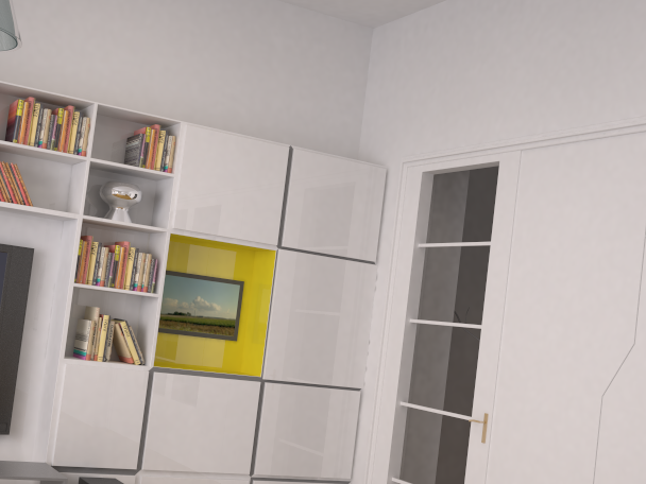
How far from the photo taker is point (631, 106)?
184 inches

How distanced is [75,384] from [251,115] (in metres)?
2.15

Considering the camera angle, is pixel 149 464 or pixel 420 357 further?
pixel 420 357

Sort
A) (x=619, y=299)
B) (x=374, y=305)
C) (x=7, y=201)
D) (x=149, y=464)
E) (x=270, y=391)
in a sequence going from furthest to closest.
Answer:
(x=374, y=305)
(x=270, y=391)
(x=149, y=464)
(x=7, y=201)
(x=619, y=299)

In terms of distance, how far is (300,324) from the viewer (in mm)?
5925

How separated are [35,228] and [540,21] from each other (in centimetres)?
305

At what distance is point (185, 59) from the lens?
19.6 ft

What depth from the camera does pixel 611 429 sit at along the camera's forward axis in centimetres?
446

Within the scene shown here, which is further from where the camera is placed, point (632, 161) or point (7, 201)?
point (7, 201)

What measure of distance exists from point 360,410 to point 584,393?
6.14 feet

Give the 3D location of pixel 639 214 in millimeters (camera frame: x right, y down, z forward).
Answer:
(1455, -123, 4524)

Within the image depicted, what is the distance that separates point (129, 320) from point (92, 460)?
2.91 ft

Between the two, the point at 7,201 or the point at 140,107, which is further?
the point at 140,107

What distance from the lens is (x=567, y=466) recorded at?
4.63 meters

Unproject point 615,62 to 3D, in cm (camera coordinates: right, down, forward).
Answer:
(142, -88, 479)

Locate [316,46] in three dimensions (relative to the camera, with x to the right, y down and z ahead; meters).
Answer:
(-0.05, -1.33, 6.49)

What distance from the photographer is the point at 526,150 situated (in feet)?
17.1

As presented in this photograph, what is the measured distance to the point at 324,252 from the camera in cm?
603

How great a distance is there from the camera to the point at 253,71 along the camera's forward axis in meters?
6.23

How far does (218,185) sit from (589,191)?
211 centimetres

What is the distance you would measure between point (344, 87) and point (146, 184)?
5.48 ft

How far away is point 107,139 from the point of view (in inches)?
220

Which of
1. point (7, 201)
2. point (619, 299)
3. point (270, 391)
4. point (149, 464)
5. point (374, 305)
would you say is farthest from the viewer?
point (374, 305)
